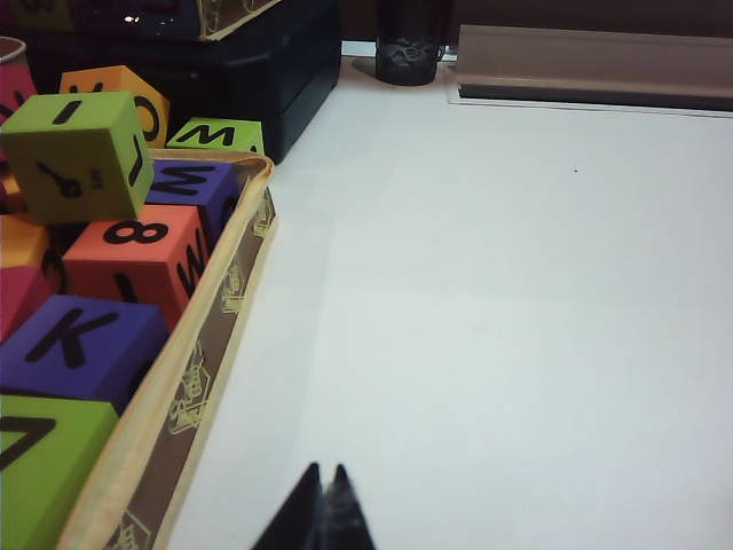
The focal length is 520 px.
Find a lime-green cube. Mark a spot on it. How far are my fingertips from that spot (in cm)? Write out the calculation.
Where the fingertips would meet: pixel (325, 484), depth: about 9.5 cm
Lime-green cube: pixel (77, 155), depth: about 24.9 cm
Forward = object depth - fingertip depth = 24.9 - 9.5 = 15.4 cm
Right of the fingertips: about -13.3 cm
Down from the fingertips: about -9.6 cm
Straight-line distance = sqrt(forward^2 + right^2 + down^2) = sqrt(15.4^2 + (-13.3)^2 + (-9.6)^2) = 22.5 cm
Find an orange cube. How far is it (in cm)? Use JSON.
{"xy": [149, 258], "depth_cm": 25.0}
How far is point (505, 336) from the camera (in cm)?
29.3
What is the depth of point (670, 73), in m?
0.649
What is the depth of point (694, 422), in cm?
25.0
